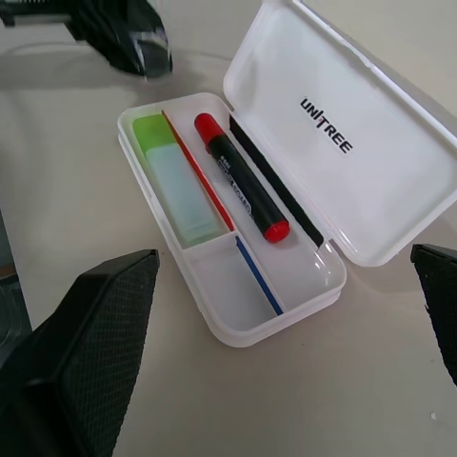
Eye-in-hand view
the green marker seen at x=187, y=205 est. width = 3 centimetres
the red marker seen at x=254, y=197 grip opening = 2 centimetres
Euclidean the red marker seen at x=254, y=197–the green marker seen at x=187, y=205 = 5 centimetres
